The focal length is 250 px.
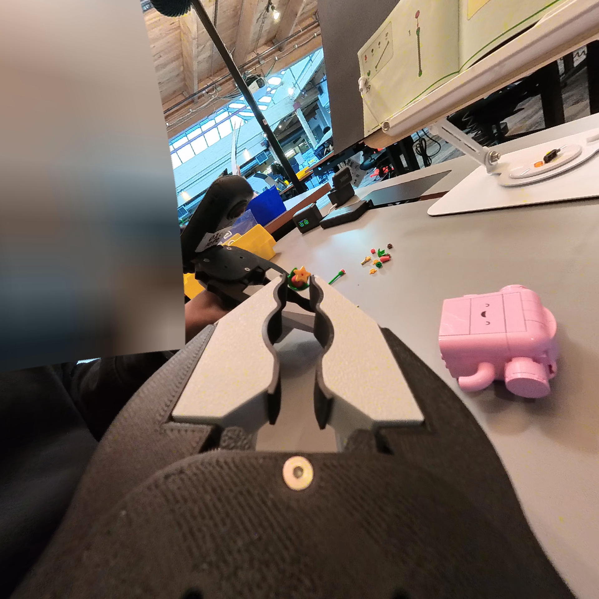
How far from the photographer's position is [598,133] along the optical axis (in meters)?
0.291

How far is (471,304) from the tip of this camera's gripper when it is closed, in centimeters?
11.0

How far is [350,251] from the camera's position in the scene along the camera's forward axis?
0.443 m

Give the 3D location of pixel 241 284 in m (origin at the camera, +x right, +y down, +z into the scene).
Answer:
(-0.060, -0.016, 0.257)

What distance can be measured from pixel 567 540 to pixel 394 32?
433 mm

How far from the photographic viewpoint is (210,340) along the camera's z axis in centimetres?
8.7

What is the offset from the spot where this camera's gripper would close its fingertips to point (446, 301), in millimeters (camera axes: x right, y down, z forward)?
(101, 16, 19)

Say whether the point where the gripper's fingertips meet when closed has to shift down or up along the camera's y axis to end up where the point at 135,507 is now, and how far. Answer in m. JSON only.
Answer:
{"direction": "down", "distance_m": 0.052}

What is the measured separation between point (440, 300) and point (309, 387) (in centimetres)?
14.3

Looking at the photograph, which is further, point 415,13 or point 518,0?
point 415,13

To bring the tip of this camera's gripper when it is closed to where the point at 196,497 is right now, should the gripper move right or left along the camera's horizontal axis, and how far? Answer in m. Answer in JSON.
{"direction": "left", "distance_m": 0.019}

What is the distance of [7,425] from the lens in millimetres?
209

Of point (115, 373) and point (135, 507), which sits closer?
point (135, 507)

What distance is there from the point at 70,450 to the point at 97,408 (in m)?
0.058

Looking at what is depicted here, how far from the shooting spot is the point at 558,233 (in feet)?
0.697

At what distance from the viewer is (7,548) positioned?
0.158 metres

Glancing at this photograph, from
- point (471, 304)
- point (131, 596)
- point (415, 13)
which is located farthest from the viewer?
point (415, 13)

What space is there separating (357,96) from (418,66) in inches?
4.15

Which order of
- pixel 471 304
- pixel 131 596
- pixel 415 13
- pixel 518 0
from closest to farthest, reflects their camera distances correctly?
1. pixel 131 596
2. pixel 471 304
3. pixel 518 0
4. pixel 415 13

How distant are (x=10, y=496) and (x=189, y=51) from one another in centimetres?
586.5

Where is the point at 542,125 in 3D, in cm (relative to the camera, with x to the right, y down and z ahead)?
(193.4, -137.9, 199.6)

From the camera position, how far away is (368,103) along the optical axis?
336 mm

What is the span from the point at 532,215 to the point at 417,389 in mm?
288

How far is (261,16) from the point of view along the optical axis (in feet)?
14.990

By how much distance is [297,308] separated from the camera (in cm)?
25.5

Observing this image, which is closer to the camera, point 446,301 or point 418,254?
point 446,301

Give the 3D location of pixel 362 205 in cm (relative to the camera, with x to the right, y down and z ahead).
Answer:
(14.6, -21.5, 57.7)
